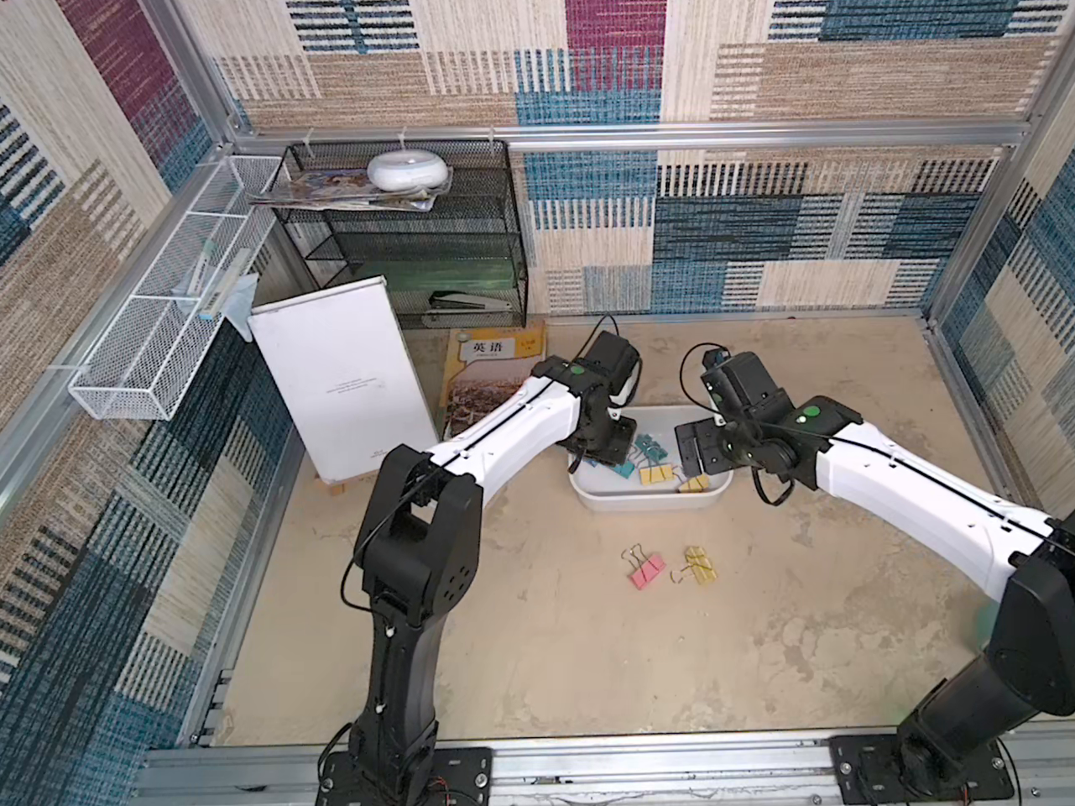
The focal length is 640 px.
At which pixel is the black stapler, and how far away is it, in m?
(446, 298), 1.124 m
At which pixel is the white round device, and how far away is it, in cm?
(409, 171), 88.1 cm
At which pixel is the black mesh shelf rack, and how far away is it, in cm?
(456, 264), 111.5 cm
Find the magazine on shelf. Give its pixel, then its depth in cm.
(352, 190), 91.7 cm
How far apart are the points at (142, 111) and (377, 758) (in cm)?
80.5
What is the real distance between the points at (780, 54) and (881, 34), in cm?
13.6
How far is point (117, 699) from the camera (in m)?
0.73
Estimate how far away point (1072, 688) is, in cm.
44.3
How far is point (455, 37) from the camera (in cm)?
85.3
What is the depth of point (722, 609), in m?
0.88
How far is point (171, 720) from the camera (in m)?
0.82
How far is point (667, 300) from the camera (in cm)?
125.5
